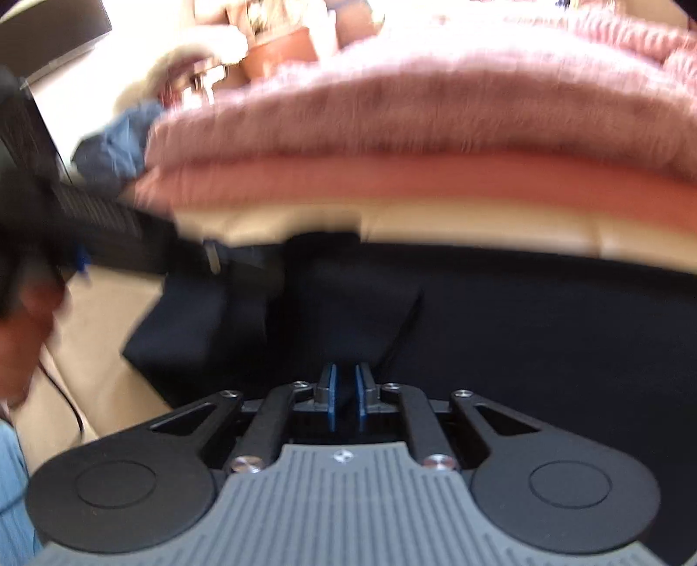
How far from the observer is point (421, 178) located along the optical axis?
33.3 centimetres

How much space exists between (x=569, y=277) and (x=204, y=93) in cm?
191.5

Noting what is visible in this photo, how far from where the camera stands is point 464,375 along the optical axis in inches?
6.39

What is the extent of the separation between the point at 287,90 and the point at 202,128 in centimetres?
18.3

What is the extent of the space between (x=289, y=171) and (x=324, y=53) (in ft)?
5.727

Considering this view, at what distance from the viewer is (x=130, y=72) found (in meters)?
1.137

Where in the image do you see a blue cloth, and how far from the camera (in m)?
[117,143], 1.025 m

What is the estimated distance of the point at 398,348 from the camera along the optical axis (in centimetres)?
18.7

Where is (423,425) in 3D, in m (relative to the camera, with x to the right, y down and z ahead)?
(0.019, 0.031, 0.071)

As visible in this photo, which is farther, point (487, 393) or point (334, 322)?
point (334, 322)

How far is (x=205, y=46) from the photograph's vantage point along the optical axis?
3.686ft

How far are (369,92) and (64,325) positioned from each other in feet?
1.943

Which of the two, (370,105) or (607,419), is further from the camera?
(370,105)

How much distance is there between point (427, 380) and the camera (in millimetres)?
168

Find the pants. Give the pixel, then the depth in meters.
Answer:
(523,331), 0.165 meters

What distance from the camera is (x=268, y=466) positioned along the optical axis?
0.055 metres

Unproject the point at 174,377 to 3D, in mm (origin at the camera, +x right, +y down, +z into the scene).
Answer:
(-119, 59, 201)

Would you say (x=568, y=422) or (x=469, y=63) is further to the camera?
(x=469, y=63)

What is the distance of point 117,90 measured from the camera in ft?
3.649
